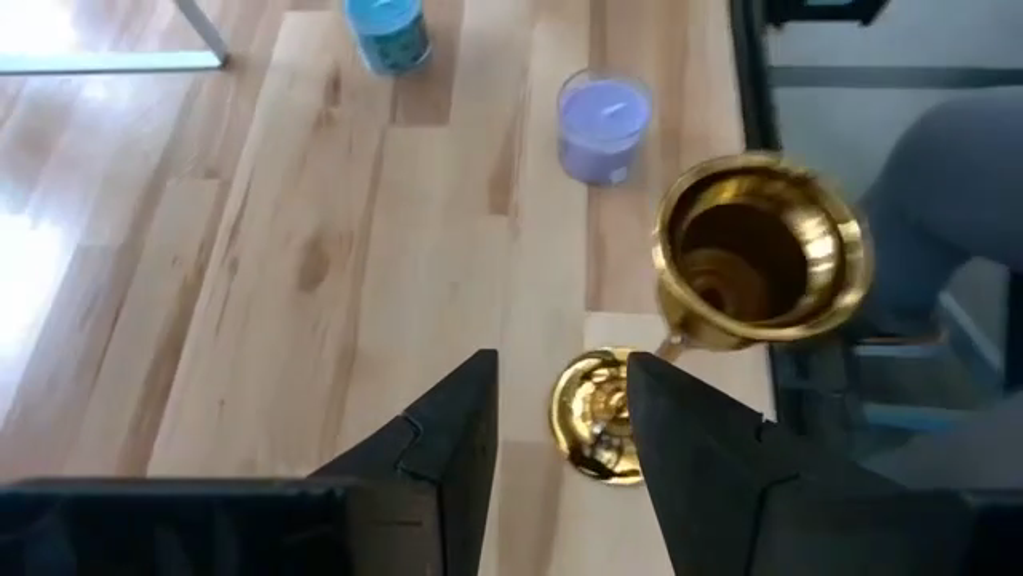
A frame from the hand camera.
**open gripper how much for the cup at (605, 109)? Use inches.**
1.9 inches

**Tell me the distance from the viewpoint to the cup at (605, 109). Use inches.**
11.3 inches

